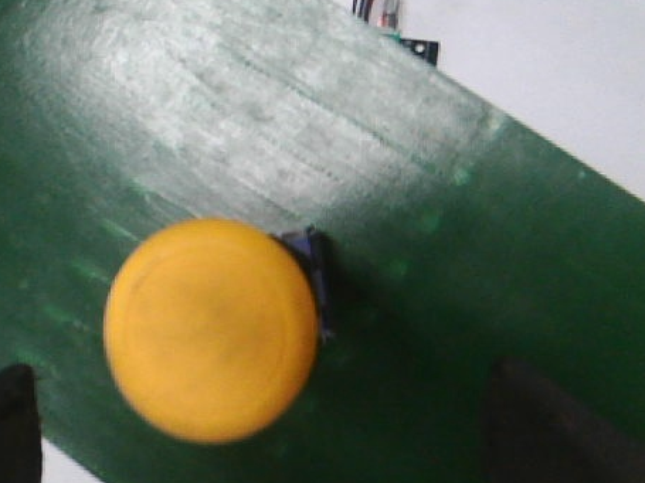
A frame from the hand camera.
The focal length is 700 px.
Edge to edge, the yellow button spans 1.5 in.
